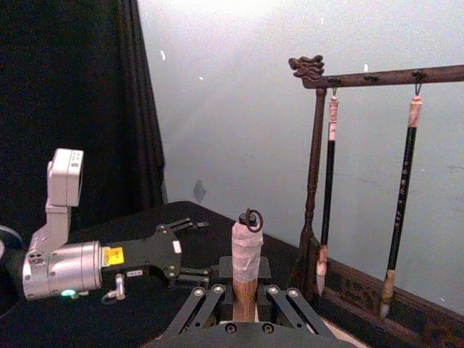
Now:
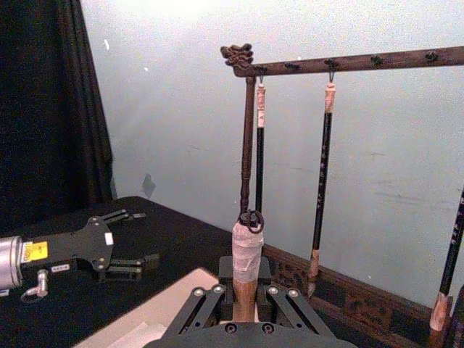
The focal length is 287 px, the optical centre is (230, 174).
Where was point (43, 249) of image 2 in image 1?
[120, 255]
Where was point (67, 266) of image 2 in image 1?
[140, 272]
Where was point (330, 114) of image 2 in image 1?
[414, 128]
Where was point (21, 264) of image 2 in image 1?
[102, 268]
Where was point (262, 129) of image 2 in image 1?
[333, 142]
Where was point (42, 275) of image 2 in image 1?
[119, 279]
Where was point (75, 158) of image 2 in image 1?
[131, 163]
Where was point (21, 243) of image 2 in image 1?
[100, 247]
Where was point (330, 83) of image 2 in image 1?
[416, 95]
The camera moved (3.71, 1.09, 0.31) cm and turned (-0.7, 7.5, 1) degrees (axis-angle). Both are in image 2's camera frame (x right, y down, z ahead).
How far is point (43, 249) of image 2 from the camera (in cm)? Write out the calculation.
Same point in image 1: (120, 255)
Lens distortion: small
With the camera's turn undone = (120, 255) rotated by (0.7, -7.5, -1) degrees = (76, 258)
Parallax in x = 76 - 43 = 33 px
Pixels from centre = 76 - 230 = -154 px
Depth = (focal length * move right - pixels from centre * move ahead) / parallax = (287 * 3.71 - (-154) * 0.31) / 33 = (1064.77 - (-47.74)) / 33 = 1112.51 / 33 = 33.7 cm
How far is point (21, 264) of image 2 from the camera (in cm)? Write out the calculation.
Same point in image 1: (102, 268)
Lens distortion: small
With the camera's turn undone = (102, 268) rotated by (0.7, -7.5, -1) degrees = (56, 273)
Parallax in x = 56 - 21 = 35 px
Pixels from centre = 56 - 230 = -174 px
Depth = (focal length * move right - pixels from centre * move ahead) / parallax = (287 * 3.71 - (-174) * 0.31) / 35 = (1064.77 - (-53.94)) / 35 = 1118.71 / 35 = 32.0 cm
